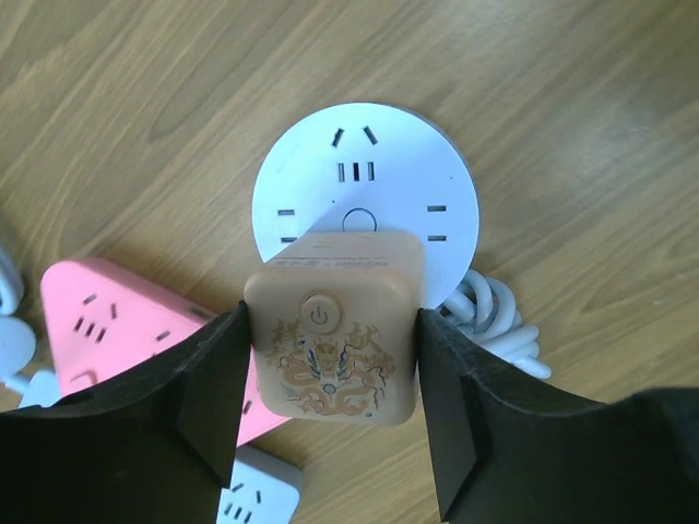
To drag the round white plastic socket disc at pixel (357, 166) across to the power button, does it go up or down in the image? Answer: Down.
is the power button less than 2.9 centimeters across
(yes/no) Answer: Yes.
